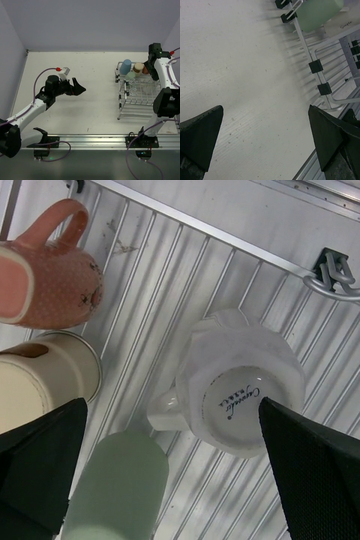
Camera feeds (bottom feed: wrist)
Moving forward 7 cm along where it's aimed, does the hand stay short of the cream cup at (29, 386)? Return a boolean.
False
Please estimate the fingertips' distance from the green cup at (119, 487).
Measured at the fingertips, my distance to the green cup at (119, 487) is 10.7 cm.
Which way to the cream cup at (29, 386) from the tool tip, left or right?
The cream cup at (29, 386) lies to the gripper's left.
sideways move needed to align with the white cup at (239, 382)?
The side offset from the fingertips to the white cup at (239, 382) works out to 3.4 cm to the right.
